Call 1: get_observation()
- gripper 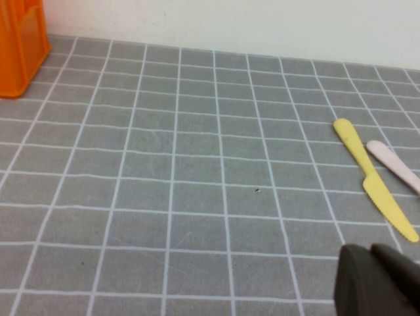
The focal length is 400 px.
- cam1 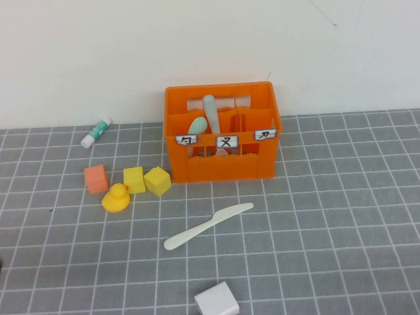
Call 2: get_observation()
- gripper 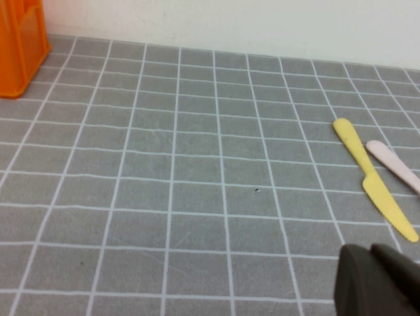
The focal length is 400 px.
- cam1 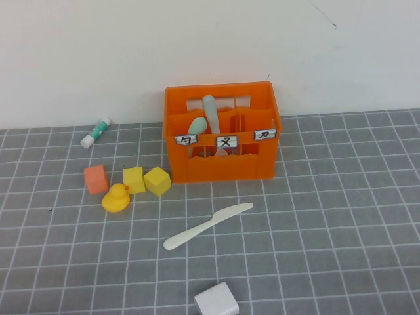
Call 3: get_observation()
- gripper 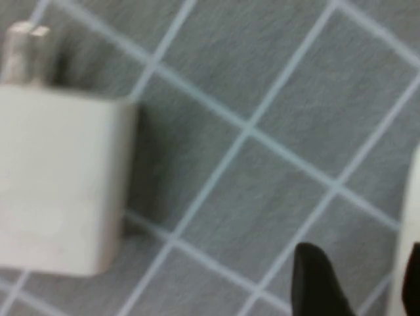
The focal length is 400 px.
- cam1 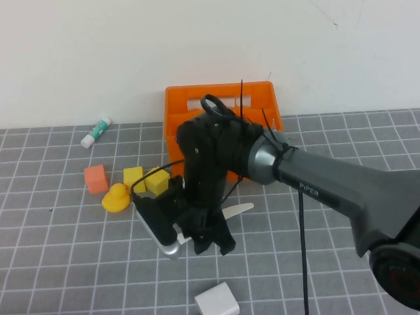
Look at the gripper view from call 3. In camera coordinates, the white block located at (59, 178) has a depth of eleven centimetres.
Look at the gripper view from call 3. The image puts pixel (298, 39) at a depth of fourteen centimetres.
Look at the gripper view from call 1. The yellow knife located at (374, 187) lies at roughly forty centimetres from the camera.
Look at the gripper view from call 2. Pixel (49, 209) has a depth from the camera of thirty-three centimetres.
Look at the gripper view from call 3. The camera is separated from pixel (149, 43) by thirteen centimetres.
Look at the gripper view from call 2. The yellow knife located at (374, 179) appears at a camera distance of forty-one centimetres.
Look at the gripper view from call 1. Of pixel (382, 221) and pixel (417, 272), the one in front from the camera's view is pixel (417, 272).
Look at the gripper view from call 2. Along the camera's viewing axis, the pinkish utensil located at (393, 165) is forty-two centimetres out.
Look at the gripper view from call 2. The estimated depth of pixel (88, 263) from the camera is thirty centimetres.
